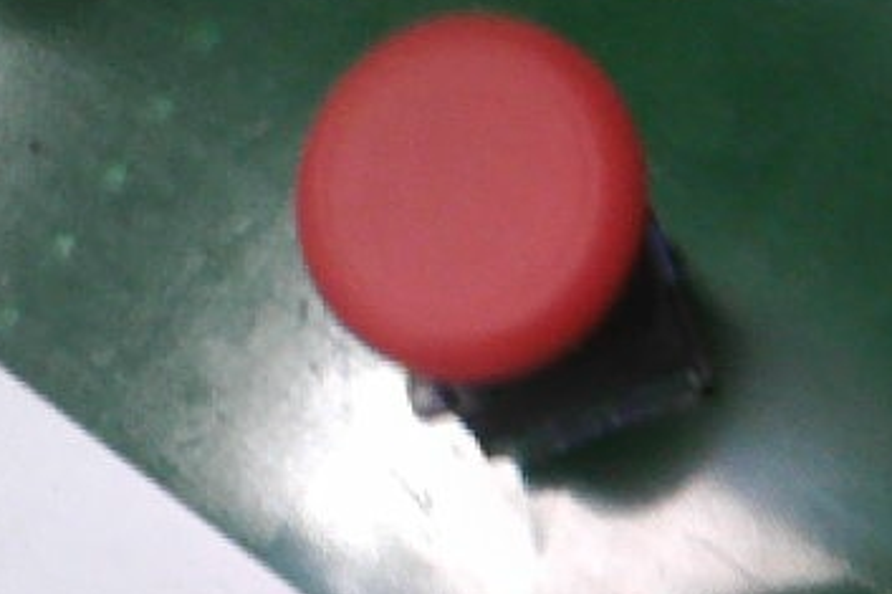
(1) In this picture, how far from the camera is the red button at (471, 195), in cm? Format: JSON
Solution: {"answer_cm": 11.8}
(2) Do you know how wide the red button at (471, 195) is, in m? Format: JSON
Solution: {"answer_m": 0.035}
